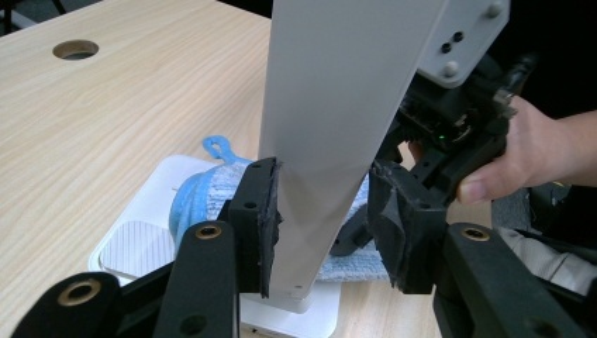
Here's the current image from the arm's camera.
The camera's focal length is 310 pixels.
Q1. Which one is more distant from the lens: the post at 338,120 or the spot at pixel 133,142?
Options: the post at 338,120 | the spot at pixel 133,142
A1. the spot at pixel 133,142

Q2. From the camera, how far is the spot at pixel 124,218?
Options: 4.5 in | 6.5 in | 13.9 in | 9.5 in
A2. 9.5 in

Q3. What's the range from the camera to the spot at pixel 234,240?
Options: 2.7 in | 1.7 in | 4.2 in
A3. 2.7 in

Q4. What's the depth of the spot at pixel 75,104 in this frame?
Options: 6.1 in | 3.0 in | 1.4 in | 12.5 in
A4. 12.5 in

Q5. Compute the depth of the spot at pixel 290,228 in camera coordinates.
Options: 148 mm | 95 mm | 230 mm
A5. 148 mm

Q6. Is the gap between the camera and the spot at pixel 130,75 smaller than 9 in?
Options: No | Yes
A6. No

